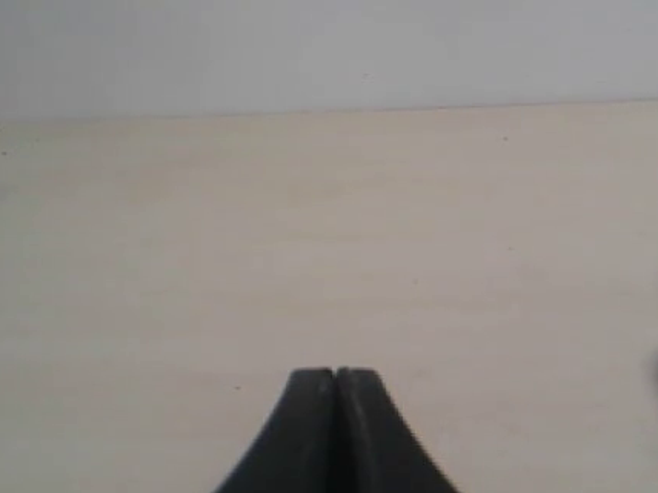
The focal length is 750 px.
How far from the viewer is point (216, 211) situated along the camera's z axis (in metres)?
0.585

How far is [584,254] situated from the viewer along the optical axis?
0.492 m

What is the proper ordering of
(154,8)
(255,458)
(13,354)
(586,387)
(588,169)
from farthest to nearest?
(154,8) > (588,169) > (13,354) > (586,387) > (255,458)

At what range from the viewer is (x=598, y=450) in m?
0.361

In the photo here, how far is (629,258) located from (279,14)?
0.373 m

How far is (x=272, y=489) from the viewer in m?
0.082

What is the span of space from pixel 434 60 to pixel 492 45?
5.3 centimetres

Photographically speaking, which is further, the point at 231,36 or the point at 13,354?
the point at 231,36

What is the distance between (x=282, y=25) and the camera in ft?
2.236

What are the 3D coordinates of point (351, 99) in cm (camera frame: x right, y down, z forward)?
(2.1, -14.1, 71.8)

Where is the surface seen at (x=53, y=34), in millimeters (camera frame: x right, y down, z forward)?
(-258, -198, 707)

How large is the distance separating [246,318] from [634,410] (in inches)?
8.84

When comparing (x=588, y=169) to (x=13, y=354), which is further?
(x=588, y=169)

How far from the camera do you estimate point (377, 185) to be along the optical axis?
1.956 ft

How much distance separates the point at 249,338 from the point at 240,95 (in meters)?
0.341

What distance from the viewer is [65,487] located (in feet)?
1.230

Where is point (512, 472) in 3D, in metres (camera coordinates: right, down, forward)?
(0.085, 0.105, 0.356)

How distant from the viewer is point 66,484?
1.233 ft

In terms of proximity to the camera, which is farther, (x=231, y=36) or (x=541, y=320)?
(x=231, y=36)

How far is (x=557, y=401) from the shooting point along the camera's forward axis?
38.9cm

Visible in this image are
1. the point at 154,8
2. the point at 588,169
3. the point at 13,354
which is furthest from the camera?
the point at 154,8

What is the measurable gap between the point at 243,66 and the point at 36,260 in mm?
273

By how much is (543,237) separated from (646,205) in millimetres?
84
